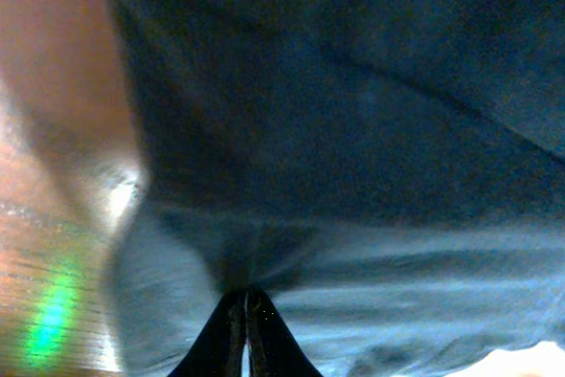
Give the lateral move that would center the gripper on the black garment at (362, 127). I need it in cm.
Right: 2cm.
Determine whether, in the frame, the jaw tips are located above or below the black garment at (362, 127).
Below.
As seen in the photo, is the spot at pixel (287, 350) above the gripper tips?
No.
